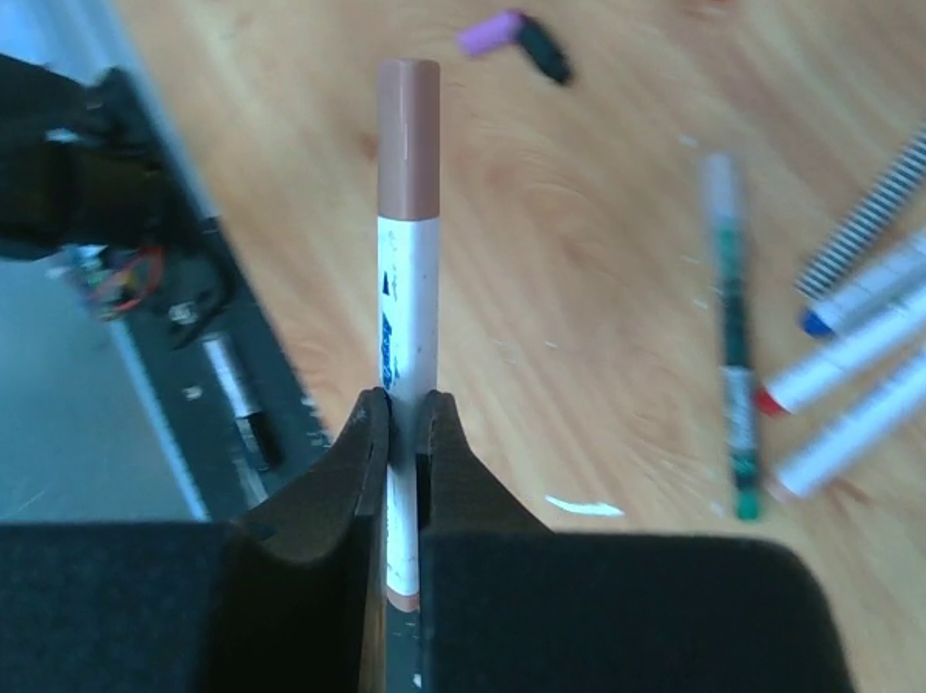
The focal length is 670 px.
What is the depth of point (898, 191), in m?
0.225
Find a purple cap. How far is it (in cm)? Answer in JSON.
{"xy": [493, 31], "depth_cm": 30.3}
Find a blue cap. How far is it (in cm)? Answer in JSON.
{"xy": [813, 322], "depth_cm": 23.7}
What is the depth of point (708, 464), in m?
0.265
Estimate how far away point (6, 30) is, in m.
0.552
